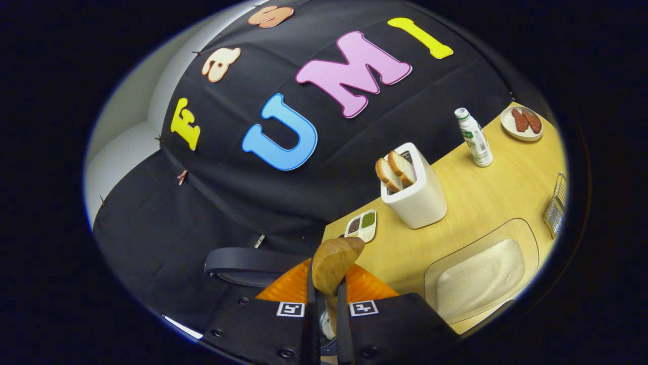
Looking through the camera, the surface at [233, 168] is about 77.5cm away.
Of the two, the surface at [211, 171] and the surface at [205, 108], the one nearest the camera is the surface at [205, 108].
Measured from the camera, the surface at [318, 185] is 78.1cm away.
Between the surface at [315, 179] and the surface at [446, 181], the lens is nearest to the surface at [446, 181].
The distance of the surface at [233, 168] from the surface at [315, 179] is about 45.5cm.
The distance of the surface at [211, 171] from the surface at [205, 108] is about 41.4cm.
The camera is separated from the surface at [213, 114] by 60.9cm.
